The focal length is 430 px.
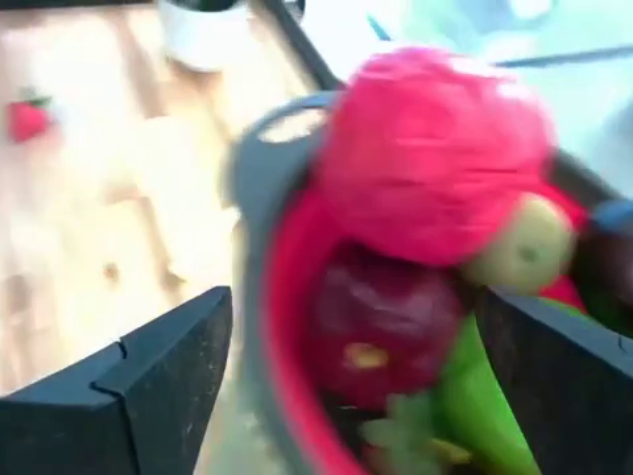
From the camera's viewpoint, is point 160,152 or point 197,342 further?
point 160,152

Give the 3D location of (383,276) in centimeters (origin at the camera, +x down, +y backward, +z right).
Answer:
(1.4, -15.6, 2.4)

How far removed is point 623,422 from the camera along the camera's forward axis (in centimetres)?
6.2

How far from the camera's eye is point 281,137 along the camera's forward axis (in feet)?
0.579

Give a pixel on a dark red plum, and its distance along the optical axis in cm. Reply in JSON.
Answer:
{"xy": [381, 317], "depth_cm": 15.2}

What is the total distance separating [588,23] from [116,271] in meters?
3.360

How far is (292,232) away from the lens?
0.560 feet

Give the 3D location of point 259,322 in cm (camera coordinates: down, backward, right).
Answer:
(2.6, -13.3, -1.7)

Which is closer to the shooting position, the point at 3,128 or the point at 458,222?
the point at 458,222

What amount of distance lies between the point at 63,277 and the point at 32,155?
135 mm

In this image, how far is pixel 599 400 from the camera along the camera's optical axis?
2.63 inches

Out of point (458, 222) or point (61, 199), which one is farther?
point (61, 199)

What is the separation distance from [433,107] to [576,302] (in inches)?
4.45

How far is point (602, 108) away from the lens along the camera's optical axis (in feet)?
7.215

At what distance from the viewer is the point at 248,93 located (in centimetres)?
50.2

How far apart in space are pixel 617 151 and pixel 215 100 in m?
2.224

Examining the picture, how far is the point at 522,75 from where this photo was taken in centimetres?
221.9

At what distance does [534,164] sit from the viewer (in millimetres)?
130
